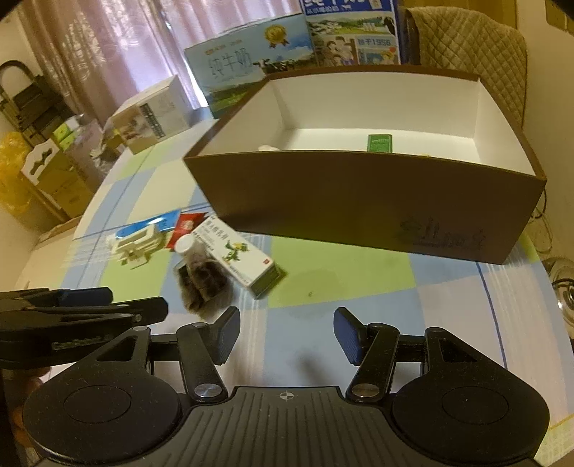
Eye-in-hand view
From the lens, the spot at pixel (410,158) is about 17 cm away.
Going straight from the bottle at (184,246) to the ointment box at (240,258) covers 7 cm.
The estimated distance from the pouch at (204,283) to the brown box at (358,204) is 16 cm.
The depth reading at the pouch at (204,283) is 25 cm.
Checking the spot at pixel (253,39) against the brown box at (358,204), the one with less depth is the brown box at (358,204).
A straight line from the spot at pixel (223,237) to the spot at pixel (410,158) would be 22 cm long.
